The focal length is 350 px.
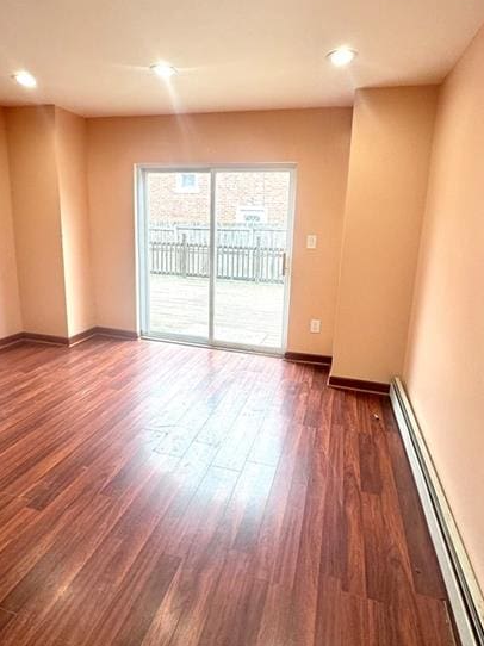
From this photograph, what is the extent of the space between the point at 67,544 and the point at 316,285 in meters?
2.66

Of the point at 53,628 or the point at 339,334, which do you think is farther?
the point at 339,334

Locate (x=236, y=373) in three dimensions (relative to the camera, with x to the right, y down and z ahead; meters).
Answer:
(-0.05, 0.44, 3.39)

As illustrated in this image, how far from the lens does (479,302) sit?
1455 millimetres

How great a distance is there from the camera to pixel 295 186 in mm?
3205

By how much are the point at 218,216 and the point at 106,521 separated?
280cm

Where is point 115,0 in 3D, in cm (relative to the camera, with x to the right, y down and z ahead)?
(-59, -151, 148)

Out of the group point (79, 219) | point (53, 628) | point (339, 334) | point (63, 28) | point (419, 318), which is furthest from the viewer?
point (79, 219)

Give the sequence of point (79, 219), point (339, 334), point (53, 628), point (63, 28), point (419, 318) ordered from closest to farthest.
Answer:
1. point (53, 628)
2. point (63, 28)
3. point (419, 318)
4. point (339, 334)
5. point (79, 219)

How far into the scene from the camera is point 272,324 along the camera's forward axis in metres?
4.31

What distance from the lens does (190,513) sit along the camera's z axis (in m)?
1.84

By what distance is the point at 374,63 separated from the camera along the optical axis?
2077 millimetres

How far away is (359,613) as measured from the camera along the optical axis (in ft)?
4.67

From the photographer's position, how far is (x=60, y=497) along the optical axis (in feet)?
6.24

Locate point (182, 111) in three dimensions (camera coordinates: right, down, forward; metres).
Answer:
(-0.58, -2.10, 3.25)

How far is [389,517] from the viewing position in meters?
1.85

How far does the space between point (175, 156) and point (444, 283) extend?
2796 mm

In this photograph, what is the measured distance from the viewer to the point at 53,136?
3266 mm

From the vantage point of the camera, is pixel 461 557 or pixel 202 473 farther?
pixel 202 473

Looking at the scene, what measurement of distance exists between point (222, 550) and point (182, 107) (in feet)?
11.2

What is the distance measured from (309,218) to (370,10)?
5.89 feet

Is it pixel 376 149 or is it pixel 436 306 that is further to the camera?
pixel 376 149

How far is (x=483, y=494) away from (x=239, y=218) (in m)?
3.00
